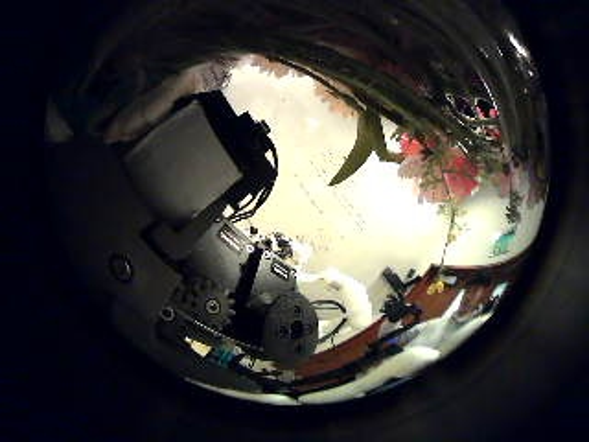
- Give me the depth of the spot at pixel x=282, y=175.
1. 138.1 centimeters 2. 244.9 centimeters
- 1
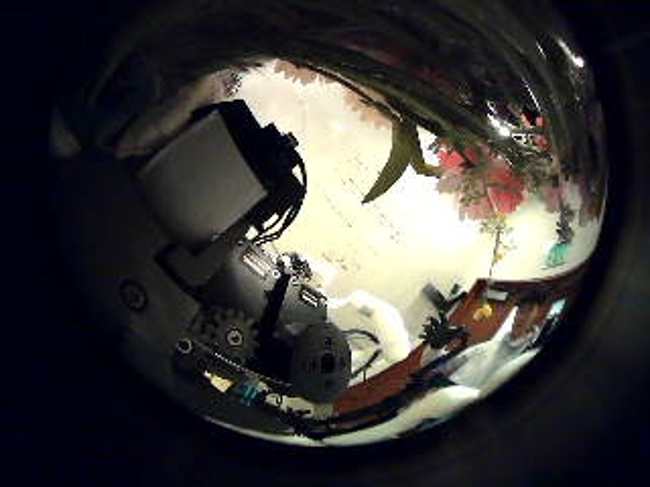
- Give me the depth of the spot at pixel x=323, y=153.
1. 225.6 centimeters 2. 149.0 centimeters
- 2
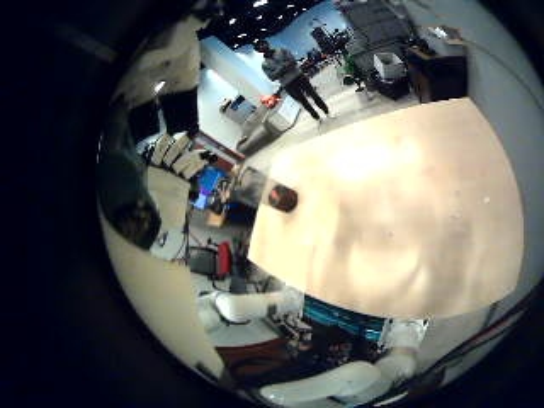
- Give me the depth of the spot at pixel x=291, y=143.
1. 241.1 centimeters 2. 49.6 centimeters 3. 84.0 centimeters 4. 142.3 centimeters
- 1
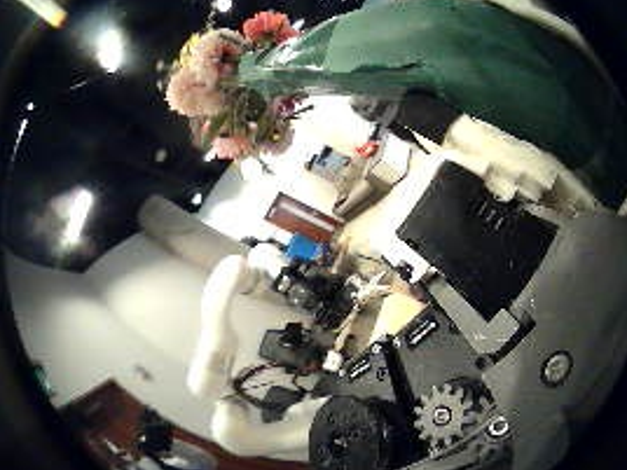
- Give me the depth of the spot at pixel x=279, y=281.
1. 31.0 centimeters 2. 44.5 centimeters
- 1
